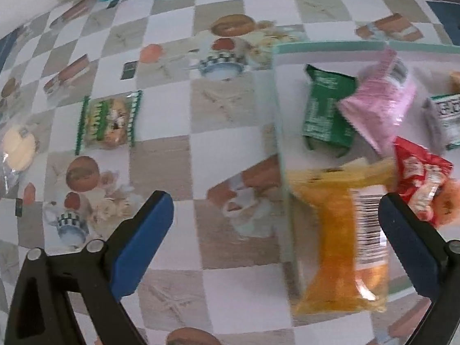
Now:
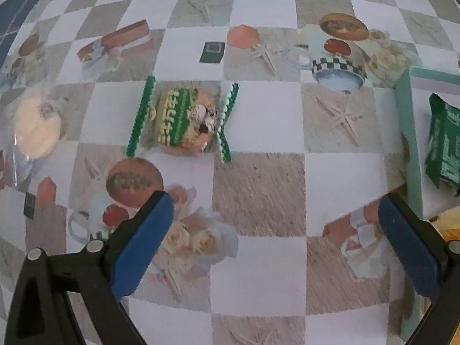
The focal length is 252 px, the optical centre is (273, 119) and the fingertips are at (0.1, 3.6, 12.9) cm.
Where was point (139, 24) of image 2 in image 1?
[83, 58]
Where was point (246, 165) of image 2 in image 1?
[149, 149]
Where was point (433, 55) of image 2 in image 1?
[323, 30]
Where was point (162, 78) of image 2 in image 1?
[96, 96]
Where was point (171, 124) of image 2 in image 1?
[97, 126]
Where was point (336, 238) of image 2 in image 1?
[217, 200]
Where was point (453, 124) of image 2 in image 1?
[324, 87]
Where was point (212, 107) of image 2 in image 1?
[122, 109]
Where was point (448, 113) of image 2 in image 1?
[319, 79]
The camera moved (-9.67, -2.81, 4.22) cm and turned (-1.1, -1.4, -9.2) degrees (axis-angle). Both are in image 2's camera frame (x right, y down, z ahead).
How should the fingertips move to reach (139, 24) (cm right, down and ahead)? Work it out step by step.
In image 1: (83, 58)
Lens distortion: too large to triangulate
Estimated depth ≈ 23.3 cm
Right of the camera ≈ -14.7 cm
Down from the camera ≈ -10.4 cm
From the fingertips = (right, down, depth) − fingertips = (-14.7, -10.4, 23.3) − (0.1, 3.6, 12.9) = (-14.8, -14.0, 10.4) cm
Between the fingers? no
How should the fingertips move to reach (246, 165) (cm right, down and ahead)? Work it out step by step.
In image 1: (149, 149)
Lens distortion: too large to triangulate
Estimated depth ≈ 18.1 cm
Right of the camera = (x − centre x) × depth ÷ focal length = (246 − 273) × 18.1 ÷ 252 = -1.9 cm
Down from the camera = (y − centre y) × depth ÷ focal length = (165 − 119) × 18.1 ÷ 252 = 3.3 cm
From the fingertips = (right, down, depth) − fingertips = (-1.9, 3.3, 18.1) − (0.1, 3.6, 12.9) = (-2.0, -0.3, 5.2) cm
Between the fingers? no
